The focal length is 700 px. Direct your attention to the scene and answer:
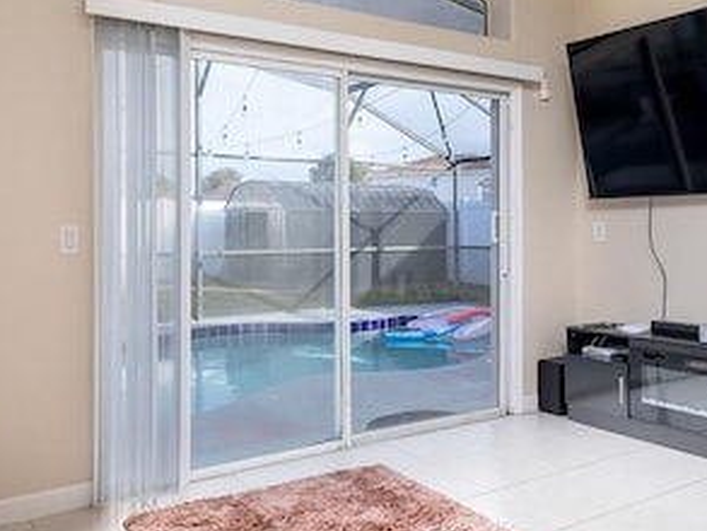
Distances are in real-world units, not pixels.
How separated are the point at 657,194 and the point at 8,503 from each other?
3717 millimetres

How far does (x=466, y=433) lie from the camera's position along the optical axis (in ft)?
14.0

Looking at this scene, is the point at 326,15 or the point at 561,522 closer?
the point at 561,522

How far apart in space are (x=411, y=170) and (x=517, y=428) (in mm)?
1716

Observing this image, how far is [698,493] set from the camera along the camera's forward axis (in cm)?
330

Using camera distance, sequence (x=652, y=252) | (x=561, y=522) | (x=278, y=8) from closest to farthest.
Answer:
(x=561, y=522) → (x=278, y=8) → (x=652, y=252)

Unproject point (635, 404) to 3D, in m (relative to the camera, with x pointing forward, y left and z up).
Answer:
(4.11, -1.63, -0.79)

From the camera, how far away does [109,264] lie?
3162mm

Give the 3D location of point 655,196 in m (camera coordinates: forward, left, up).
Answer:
(4.25, -1.84, 0.43)

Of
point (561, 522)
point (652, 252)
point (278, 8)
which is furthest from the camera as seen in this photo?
point (652, 252)

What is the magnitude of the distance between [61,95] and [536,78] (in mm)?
2852

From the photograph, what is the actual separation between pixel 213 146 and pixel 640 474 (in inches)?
106

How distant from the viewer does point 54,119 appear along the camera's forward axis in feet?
10.0

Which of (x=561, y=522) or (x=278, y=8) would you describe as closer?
(x=561, y=522)

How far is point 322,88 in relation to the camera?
3891 mm

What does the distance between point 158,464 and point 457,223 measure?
240 cm

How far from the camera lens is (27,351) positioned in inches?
121

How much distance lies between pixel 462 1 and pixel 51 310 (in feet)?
10.3

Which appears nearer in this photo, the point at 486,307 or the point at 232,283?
the point at 232,283

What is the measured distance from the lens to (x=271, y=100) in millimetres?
3767

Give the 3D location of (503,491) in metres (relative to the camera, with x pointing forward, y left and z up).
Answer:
(3.36, -0.70, -1.04)

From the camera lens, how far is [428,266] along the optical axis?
15.0 feet

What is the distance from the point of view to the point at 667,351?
391cm
